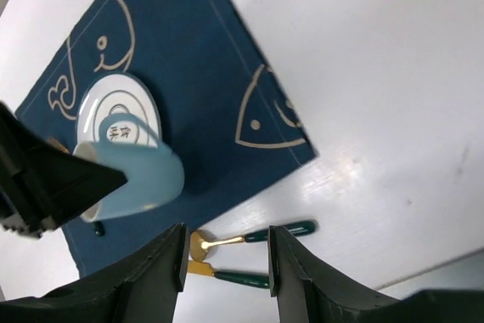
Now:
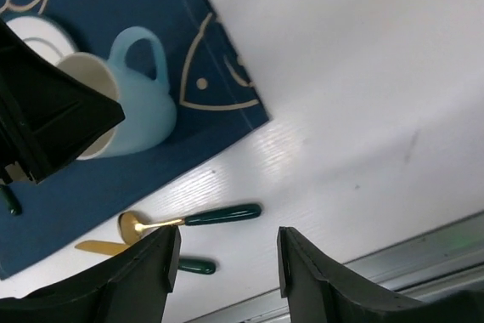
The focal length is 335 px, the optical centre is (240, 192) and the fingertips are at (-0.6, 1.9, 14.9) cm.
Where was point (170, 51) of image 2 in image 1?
[227, 98]
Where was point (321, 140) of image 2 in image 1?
[369, 160]
